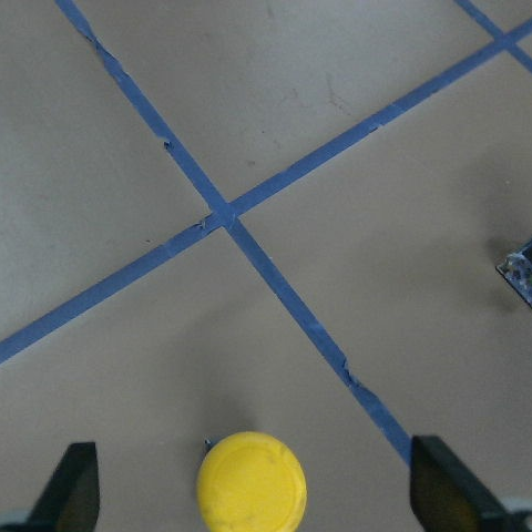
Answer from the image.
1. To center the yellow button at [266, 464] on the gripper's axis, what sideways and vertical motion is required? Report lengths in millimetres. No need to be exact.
11 mm right / 33 mm down.
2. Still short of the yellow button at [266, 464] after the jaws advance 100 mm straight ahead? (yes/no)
No.
